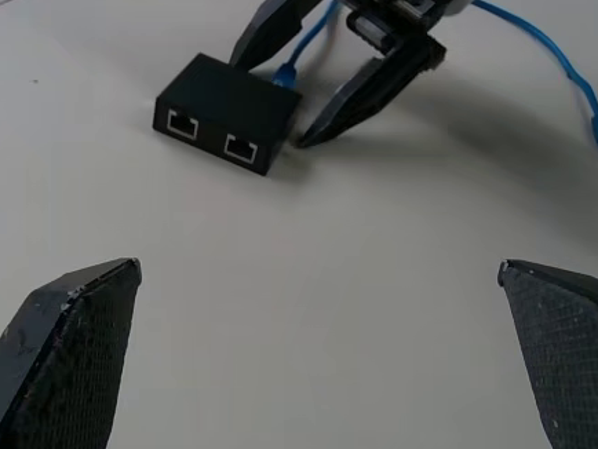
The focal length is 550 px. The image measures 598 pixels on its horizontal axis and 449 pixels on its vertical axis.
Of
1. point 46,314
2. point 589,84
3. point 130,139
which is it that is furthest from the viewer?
point 589,84

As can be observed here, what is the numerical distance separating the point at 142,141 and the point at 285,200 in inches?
2.86

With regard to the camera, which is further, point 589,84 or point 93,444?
point 589,84

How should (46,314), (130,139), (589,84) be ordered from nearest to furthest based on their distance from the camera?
(46,314)
(130,139)
(589,84)

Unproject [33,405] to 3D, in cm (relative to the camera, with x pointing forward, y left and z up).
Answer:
(5.9, 3.0, -2.0)

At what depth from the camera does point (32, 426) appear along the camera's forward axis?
0.192 feet

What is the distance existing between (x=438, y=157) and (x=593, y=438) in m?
0.242

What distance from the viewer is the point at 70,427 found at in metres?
0.068

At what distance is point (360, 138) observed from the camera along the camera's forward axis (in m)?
0.294

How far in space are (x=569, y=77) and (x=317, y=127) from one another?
0.782 feet

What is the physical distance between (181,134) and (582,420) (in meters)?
0.214

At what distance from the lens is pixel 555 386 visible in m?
0.085

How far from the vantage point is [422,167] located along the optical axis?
0.294 m

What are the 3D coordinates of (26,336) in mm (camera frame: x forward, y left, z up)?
(66, 34, -14)

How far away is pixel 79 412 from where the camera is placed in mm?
71

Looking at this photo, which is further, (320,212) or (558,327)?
(320,212)

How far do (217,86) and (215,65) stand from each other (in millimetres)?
17

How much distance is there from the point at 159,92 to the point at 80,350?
227mm

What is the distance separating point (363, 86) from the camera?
266mm

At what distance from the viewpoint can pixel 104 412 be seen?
0.268 feet

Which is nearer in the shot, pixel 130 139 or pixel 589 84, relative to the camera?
pixel 130 139

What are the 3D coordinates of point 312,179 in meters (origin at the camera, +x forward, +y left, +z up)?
(0.266, -0.006, 0.022)

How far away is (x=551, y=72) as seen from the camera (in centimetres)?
41.3
